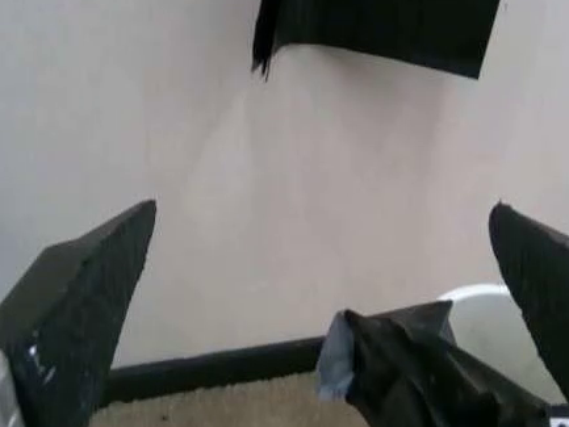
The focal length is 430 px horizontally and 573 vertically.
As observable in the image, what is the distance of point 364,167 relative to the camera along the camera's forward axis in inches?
24.42

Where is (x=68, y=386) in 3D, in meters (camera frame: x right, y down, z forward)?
(-0.043, 0.026, 0.084)

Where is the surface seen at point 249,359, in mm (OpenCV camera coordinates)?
(-57, 179, 696)

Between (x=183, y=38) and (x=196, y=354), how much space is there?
0.367 metres

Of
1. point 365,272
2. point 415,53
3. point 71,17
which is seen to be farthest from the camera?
point 365,272

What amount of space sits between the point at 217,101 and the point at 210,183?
0.088 meters

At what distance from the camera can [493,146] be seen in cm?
65.4

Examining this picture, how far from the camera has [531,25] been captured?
579 mm

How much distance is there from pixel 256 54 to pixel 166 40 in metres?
0.101

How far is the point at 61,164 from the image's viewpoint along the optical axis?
495 millimetres

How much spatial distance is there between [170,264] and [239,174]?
139 mm

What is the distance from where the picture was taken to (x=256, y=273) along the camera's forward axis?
25.48 inches

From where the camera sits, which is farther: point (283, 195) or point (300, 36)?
point (283, 195)

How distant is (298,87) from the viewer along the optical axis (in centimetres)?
54.2

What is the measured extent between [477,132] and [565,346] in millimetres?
594

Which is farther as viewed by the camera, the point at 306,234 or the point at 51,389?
the point at 306,234

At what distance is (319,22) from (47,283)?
46.0 centimetres

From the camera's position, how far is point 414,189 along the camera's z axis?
0.660 metres

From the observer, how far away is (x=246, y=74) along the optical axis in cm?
51.7

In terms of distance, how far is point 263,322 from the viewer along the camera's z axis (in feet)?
2.258

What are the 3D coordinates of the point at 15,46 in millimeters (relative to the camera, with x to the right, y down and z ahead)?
(-274, -127, 432)

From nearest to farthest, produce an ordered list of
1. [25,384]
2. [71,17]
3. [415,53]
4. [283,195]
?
[25,384], [71,17], [415,53], [283,195]
